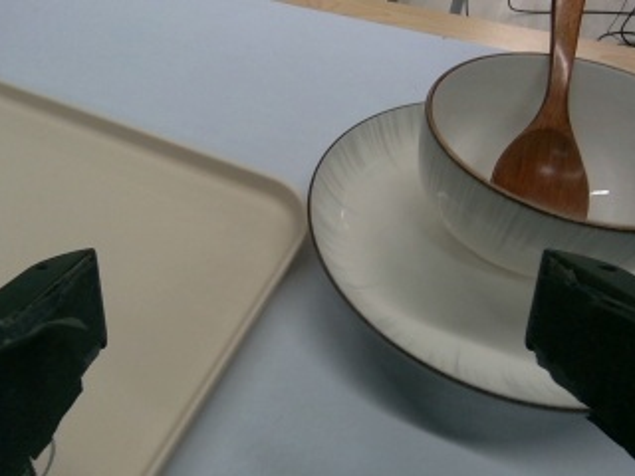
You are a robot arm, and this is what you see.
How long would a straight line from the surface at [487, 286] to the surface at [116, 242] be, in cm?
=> 19.0 cm
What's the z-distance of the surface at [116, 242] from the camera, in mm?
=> 223 mm
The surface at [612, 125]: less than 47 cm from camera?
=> Yes
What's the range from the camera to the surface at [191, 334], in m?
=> 0.193 m
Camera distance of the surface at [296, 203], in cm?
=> 23.5 cm
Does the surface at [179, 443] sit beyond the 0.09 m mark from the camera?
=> Yes
